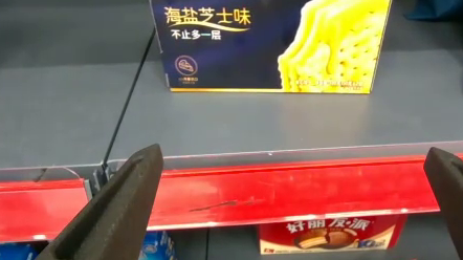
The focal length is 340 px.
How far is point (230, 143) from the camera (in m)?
0.225
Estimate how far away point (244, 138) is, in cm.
22.8
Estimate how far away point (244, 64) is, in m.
0.249
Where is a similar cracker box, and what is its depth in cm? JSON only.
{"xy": [273, 31], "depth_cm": 23.1}
